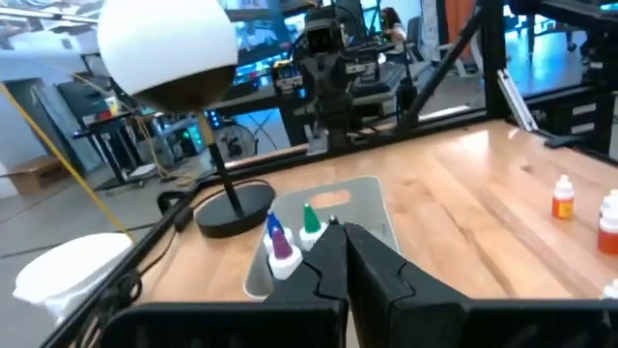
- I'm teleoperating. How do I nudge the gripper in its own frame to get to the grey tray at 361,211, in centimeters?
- Right by 5.6cm, then down by 13.0cm, then forward by 28.1cm
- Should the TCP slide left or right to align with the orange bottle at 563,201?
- Right
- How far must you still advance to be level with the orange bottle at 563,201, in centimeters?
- Approximately 22.2cm
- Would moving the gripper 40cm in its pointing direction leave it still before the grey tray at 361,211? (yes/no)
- No
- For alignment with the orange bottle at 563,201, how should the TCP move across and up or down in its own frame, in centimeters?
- Right by 27.3cm, then down by 8.9cm
